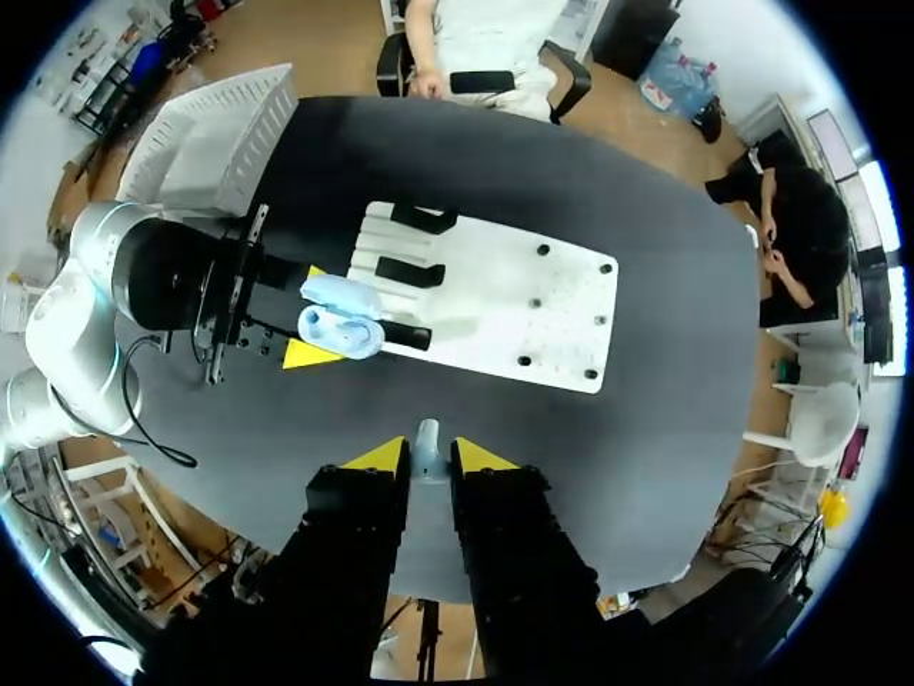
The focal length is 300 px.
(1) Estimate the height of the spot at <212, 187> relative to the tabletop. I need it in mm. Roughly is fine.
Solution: Approximately 80mm
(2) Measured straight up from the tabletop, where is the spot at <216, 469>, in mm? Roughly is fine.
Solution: Approximately 0mm
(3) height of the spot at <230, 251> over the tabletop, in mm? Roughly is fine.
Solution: Approximately 150mm
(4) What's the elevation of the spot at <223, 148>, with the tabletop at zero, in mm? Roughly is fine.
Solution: Approximately 81mm
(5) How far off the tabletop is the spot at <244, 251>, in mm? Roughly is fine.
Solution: Approximately 149mm
